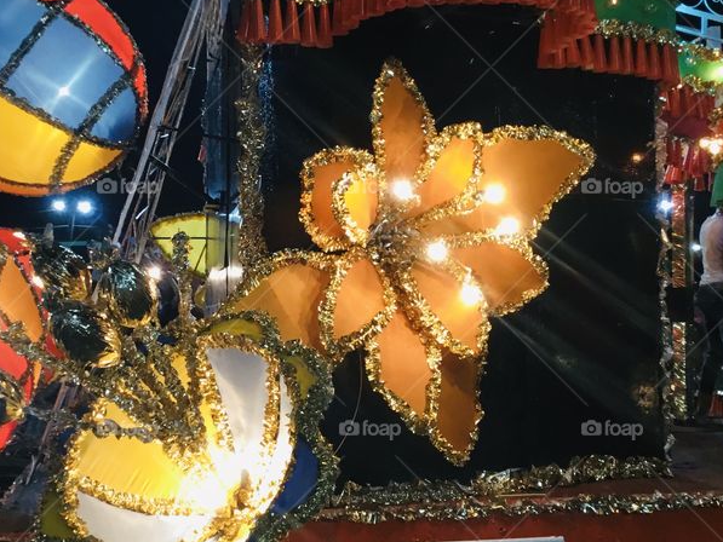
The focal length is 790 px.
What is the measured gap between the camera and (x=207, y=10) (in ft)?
17.5

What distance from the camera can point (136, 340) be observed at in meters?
2.40

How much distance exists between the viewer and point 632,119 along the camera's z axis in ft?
16.2

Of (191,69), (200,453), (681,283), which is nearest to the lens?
(200,453)

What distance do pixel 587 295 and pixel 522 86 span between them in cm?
132

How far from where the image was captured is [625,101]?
16.2 ft

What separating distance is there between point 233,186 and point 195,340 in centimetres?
241

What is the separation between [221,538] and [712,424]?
607cm

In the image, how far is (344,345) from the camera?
13.3ft

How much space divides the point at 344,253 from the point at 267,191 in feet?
1.90

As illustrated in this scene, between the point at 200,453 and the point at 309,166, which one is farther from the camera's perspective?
the point at 309,166

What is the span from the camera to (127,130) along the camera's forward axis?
4291mm

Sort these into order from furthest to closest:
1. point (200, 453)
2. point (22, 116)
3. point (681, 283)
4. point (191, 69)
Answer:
point (681, 283) → point (191, 69) → point (22, 116) → point (200, 453)

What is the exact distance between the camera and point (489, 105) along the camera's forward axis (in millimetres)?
4578

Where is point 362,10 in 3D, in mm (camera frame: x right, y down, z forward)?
(5, -1344, 4027)

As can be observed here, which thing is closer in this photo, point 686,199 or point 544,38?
point 544,38

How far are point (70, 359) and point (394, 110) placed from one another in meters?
2.62

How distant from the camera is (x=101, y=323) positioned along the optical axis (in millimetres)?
2178

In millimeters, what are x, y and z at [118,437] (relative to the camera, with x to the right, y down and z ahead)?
(-773, 528, 2484)

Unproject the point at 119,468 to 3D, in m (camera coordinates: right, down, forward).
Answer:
(-0.79, 0.65, 2.56)

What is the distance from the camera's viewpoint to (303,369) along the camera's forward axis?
2528 millimetres

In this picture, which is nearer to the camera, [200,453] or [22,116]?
[200,453]

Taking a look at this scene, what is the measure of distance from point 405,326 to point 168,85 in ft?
8.64
